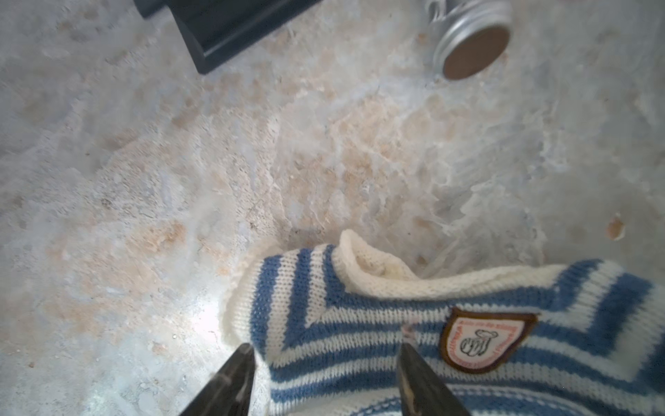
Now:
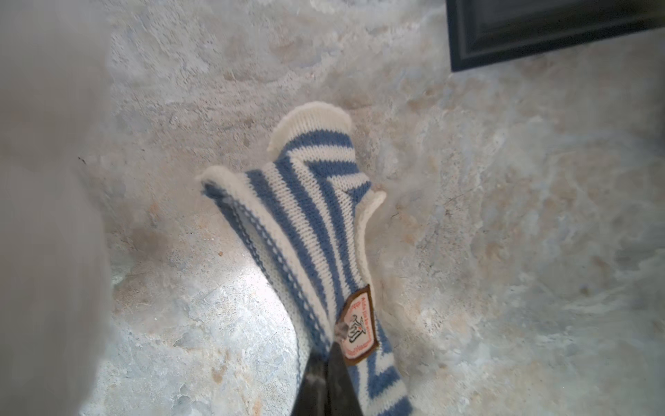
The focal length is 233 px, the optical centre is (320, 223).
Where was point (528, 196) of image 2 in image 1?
[325, 177]
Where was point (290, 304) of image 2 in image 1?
moved
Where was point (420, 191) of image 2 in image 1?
[217, 212]
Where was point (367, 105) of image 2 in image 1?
[133, 139]
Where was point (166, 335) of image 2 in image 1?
out of view
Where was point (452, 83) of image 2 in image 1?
[208, 85]
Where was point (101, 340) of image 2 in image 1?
out of view
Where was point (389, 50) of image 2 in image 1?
[135, 74]
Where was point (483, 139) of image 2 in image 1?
[259, 132]
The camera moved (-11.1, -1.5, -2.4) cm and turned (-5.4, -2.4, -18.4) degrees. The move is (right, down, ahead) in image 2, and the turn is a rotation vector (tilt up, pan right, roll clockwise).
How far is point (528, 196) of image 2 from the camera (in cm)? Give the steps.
In image 1: (325, 177)
Lens distortion: small
Without the rotation = (325, 177) rotated by (5.4, 2.4, 18.4) degrees = (353, 160)
Parallax in x = 353 − 528 = -175 px
Pixels from centre = 353 − 320 = 33 px
Depth = (focal length × move right − pixels from centre × move ahead) ÷ parallax = (233 × (-11.1) − 33 × (-2.4)) ÷ (-175) = (-2586.3 − (-79.2)) ÷ (-175) = -2507.1 ÷ (-175) = 14.3 cm
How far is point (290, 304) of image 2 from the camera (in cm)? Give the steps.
In image 1: it moved, so can't triangulate
Depth ≈ 8.3 cm
